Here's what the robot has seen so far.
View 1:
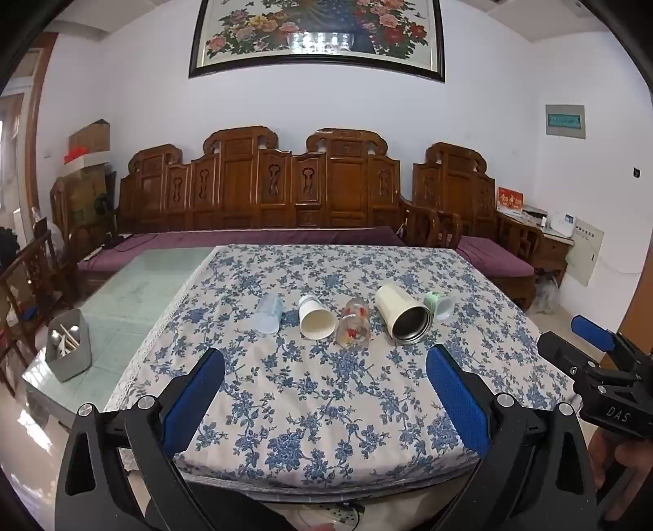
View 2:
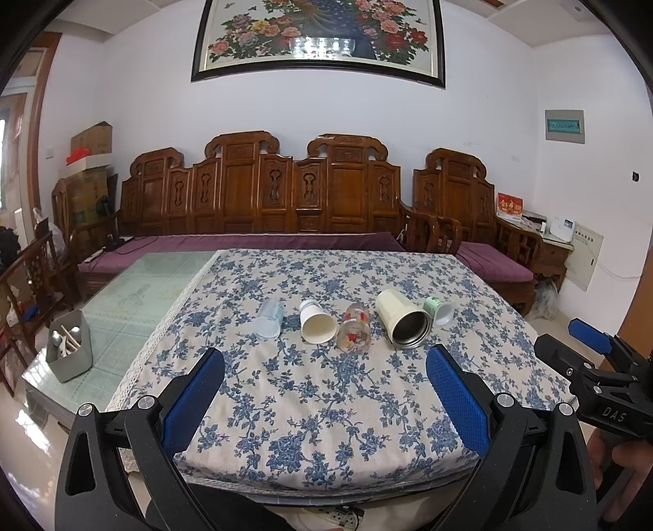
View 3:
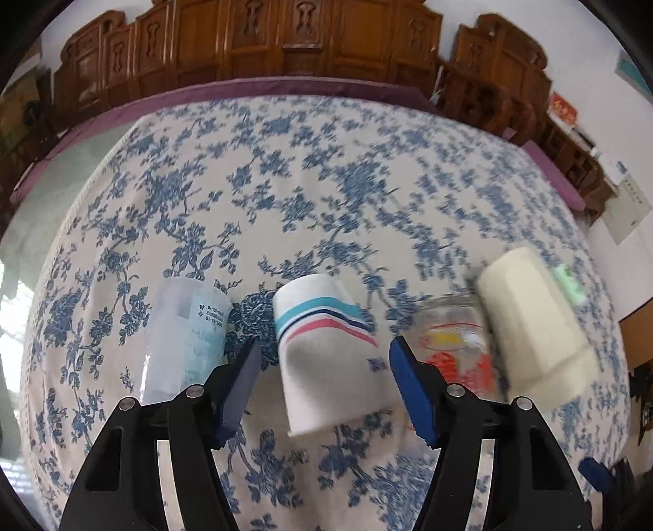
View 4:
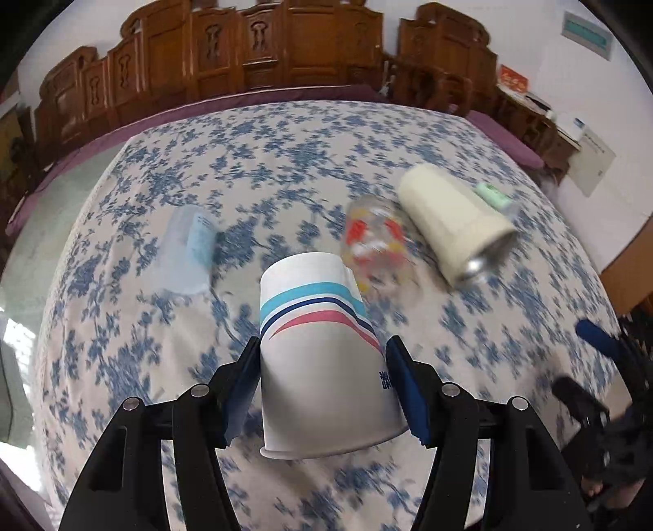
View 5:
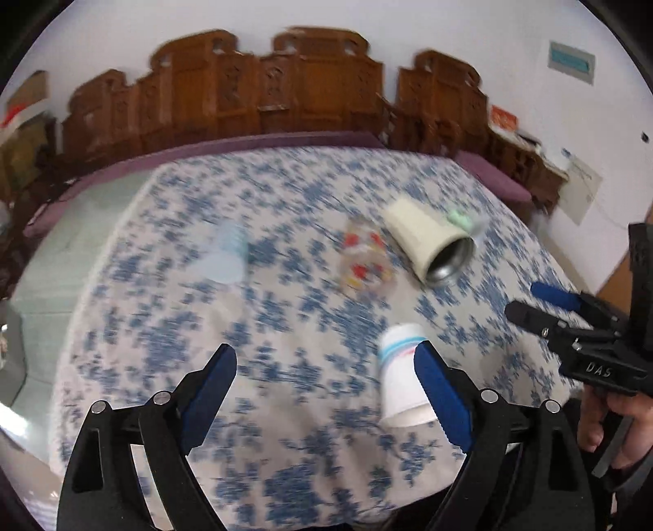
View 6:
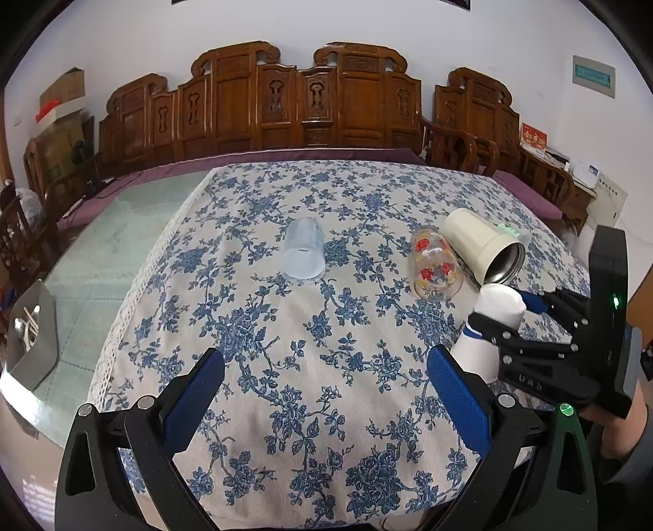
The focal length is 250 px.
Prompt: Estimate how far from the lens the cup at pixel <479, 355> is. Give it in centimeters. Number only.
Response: 20

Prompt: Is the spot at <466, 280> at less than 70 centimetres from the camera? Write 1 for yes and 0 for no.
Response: 1

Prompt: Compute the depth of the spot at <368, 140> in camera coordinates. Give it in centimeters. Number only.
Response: 122

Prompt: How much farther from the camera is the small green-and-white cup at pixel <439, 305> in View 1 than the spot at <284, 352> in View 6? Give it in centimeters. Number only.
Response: 28

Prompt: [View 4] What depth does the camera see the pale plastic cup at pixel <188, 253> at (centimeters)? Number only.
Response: 19

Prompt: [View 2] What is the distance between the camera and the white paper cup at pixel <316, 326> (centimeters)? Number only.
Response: 48

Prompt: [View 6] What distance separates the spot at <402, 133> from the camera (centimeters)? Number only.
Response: 121

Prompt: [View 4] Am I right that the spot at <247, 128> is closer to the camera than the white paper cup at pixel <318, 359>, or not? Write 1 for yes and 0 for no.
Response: 0

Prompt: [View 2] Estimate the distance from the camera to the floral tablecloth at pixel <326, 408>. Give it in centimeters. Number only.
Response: 35

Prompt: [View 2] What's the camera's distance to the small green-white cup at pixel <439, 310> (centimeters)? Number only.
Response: 54

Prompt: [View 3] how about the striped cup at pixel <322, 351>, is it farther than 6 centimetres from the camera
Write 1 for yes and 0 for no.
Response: 1

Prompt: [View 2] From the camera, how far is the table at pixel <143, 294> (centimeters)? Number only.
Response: 62

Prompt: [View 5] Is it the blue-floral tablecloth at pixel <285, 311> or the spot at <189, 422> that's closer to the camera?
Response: spot at <189, 422>

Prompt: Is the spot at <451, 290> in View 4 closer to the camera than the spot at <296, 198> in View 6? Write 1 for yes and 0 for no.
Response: 1

